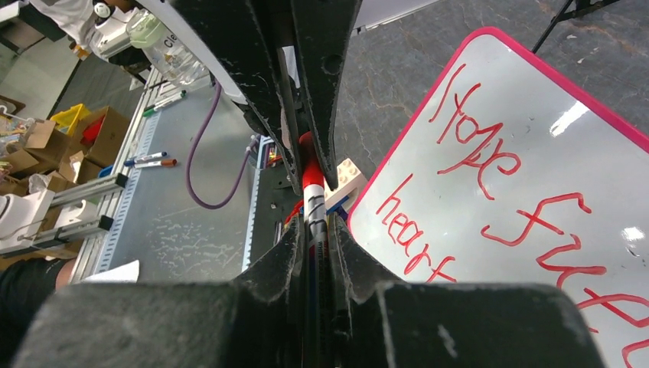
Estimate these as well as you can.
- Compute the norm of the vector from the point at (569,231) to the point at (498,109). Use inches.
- about 4.0 inches
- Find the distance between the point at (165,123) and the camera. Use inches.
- about 32.7 inches
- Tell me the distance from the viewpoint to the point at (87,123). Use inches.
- about 106.7 inches
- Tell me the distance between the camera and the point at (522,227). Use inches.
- about 9.3 inches
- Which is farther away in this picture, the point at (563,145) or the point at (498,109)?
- the point at (498,109)
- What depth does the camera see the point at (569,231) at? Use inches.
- about 8.2 inches
